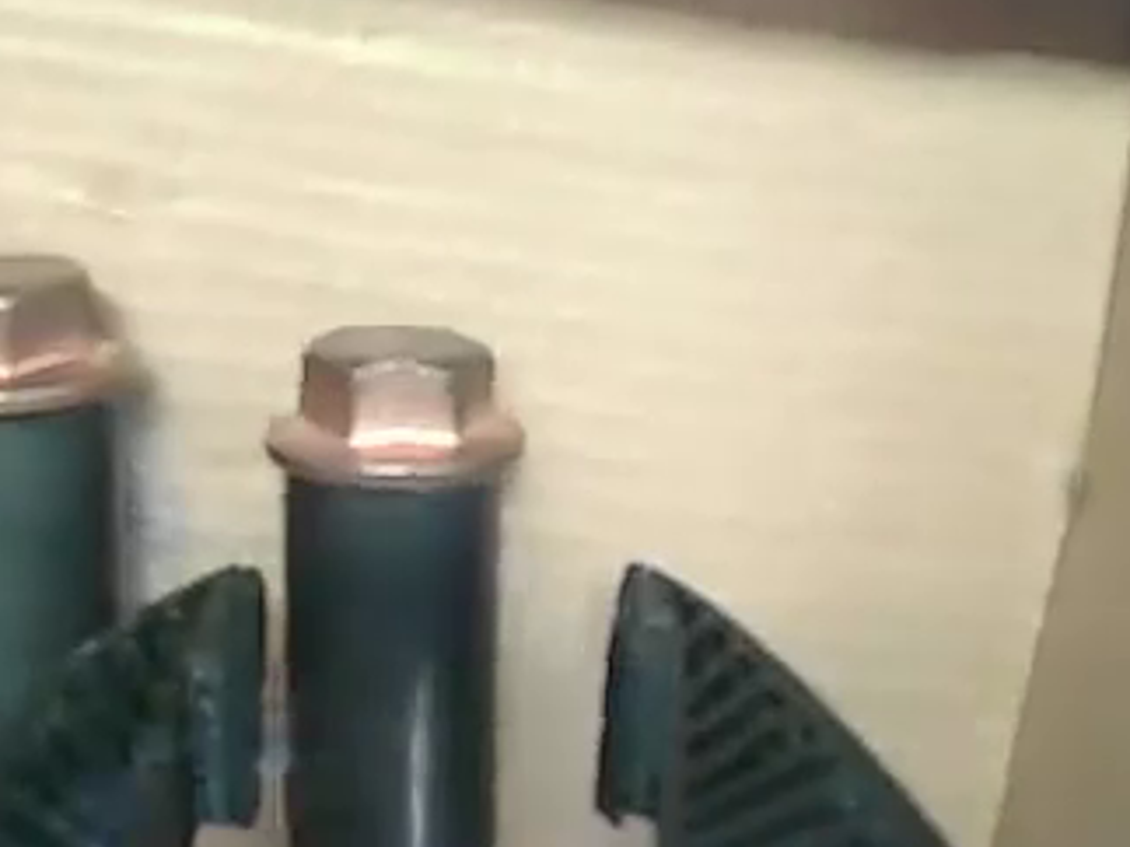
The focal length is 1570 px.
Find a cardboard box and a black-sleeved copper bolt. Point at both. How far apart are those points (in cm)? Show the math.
Cardboard box: at (907, 71), depth ≈ 13.6 cm
Black-sleeved copper bolt: at (397, 449), depth ≈ 12.1 cm
Difference in the image plane ≈ 5.4 cm
Depth difference = 13.6 − 12.1 = 1.5 cm
Total distance = √(difference in the image plane² + depth difference²) = √(5.4² + 1.5²) = 5.6 cm
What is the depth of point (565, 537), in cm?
14.2
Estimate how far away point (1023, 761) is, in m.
0.146
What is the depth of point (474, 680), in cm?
12.3
